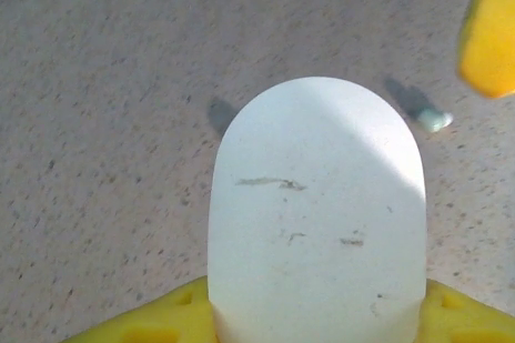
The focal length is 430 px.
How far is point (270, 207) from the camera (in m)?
0.08
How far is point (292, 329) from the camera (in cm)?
7.4
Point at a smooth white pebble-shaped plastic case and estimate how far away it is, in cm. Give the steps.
Position in the image: (316, 250)
Edges: (209, 240), (425, 240)
Size in pixels = 425 - 209 = 216 px
Real size ~ 3.9 cm
Depth = focal length * real size / size in pixels = 430 * 3.9 / 216 = 7.8 cm
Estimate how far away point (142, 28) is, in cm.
36.6
